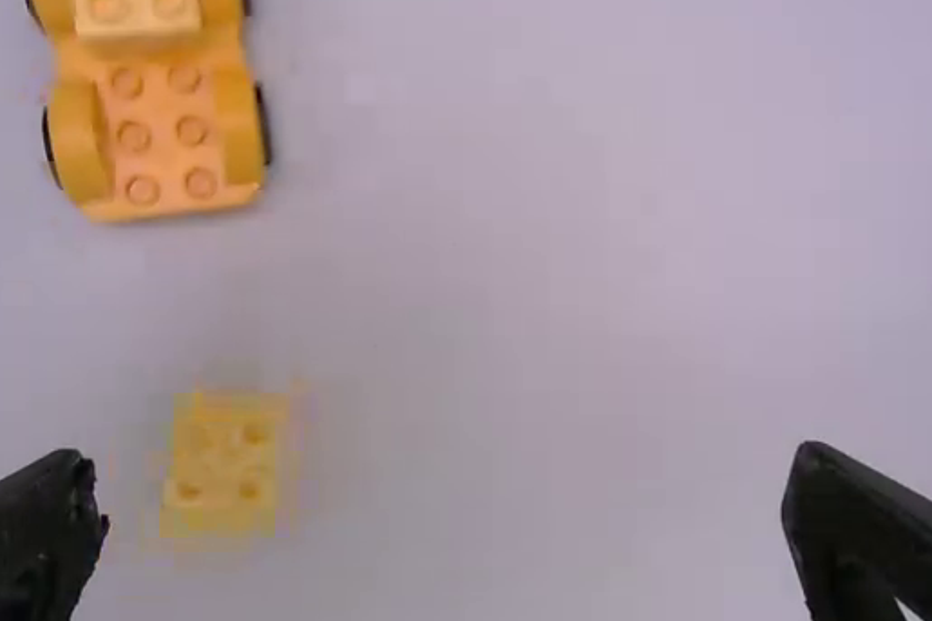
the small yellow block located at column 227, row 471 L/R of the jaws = Left.
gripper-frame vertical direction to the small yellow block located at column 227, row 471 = Down.
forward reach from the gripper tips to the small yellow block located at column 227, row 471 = 8.5 cm.
